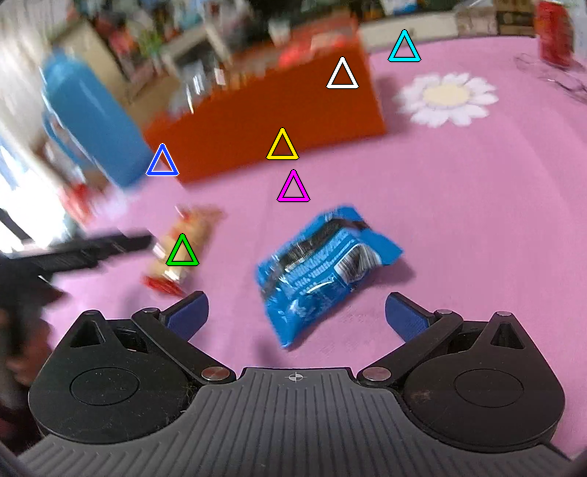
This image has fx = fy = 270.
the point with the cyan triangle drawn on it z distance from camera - 1165 millimetres
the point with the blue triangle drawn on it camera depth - 328 millimetres
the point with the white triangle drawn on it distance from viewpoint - 209 millimetres
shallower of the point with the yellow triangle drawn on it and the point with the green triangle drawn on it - the point with the green triangle drawn on it
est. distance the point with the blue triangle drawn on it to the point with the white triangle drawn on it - 255 millimetres
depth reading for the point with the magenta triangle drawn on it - 270 millimetres
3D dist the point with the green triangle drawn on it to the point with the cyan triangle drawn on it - 1541 millimetres
